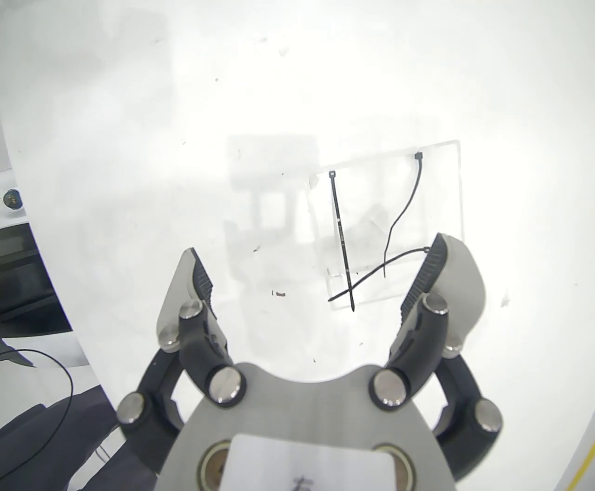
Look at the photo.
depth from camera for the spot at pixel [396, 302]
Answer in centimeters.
19.4
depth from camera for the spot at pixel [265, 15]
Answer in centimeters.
14.2
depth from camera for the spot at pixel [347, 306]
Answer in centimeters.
19.5
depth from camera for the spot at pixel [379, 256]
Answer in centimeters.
18.4
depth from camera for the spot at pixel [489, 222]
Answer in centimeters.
17.6
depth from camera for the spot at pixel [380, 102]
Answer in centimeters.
15.6
